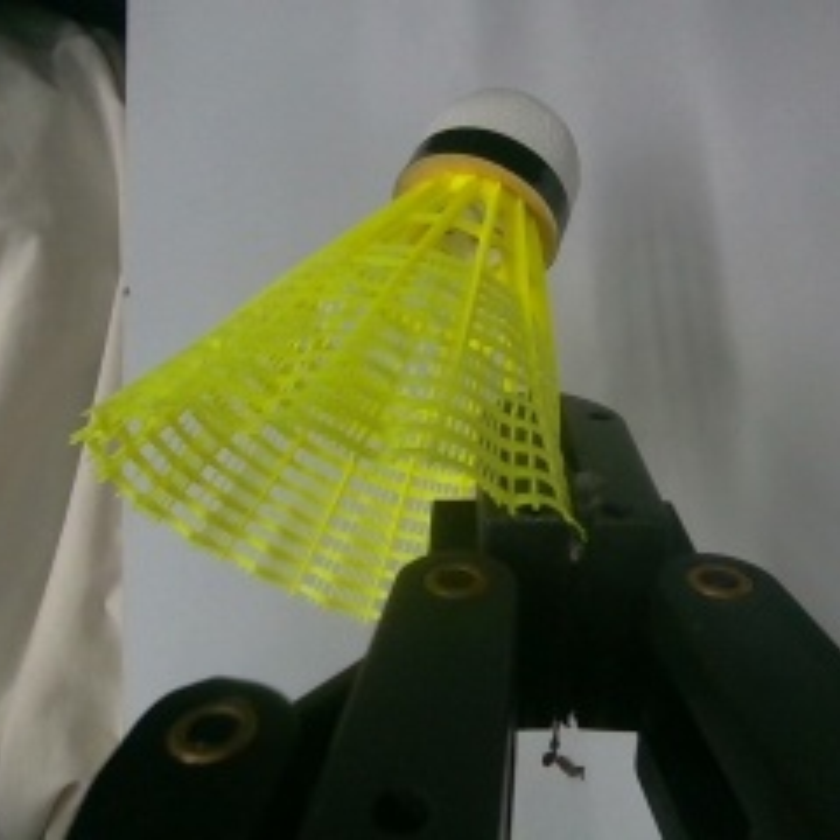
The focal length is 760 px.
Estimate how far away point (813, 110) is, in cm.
17.2
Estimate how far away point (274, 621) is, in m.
0.196
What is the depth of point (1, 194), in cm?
24.7
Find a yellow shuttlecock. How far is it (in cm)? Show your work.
Pixel: (358, 404)
Edges: (302, 265), (508, 508)
Span in pixels = √((508 - 302)² + (508 - 265)²) = 319 px
Real span ≈ 3.5 cm
Depth = focal length × real span / span in pixels = 760 × 3.5 / 319 = 8.3 cm
